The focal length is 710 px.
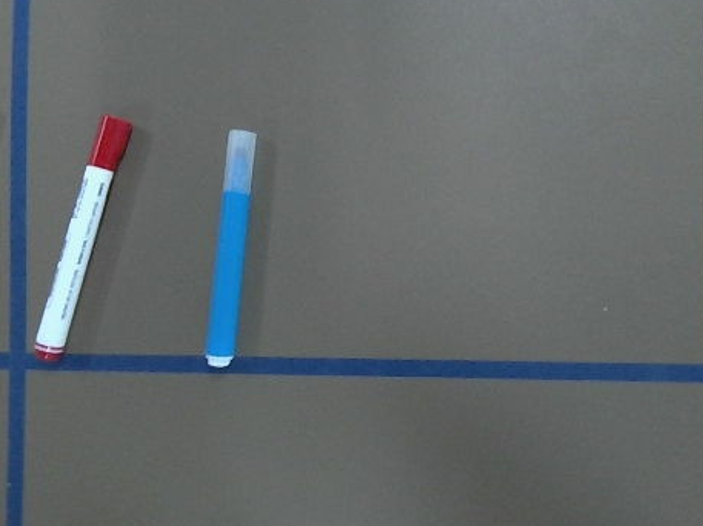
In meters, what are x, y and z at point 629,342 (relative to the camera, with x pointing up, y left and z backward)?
(-0.043, -0.151, -0.385)

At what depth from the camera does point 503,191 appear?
392 mm

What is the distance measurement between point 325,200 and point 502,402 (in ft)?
0.487

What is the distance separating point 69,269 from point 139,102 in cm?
10.4

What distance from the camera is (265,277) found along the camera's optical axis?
0.406 meters

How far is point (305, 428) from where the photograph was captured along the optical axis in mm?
403

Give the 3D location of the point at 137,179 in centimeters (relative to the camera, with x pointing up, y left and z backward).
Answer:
(4.9, 12.4, -41.4)

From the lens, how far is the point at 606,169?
386mm

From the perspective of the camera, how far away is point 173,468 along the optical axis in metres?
0.411

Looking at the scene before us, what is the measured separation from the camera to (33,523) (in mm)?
420

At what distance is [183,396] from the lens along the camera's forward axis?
41.1 centimetres

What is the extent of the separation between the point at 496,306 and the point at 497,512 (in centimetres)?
11.2

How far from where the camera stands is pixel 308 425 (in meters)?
0.403

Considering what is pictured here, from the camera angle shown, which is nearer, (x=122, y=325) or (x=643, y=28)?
(x=643, y=28)

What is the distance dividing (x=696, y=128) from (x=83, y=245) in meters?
0.347

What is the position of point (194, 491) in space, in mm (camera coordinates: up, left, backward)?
(-128, 88, -410)

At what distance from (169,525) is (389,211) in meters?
0.216

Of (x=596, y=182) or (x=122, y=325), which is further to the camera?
(x=122, y=325)

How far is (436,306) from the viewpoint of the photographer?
39.6 cm

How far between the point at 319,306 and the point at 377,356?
43 millimetres
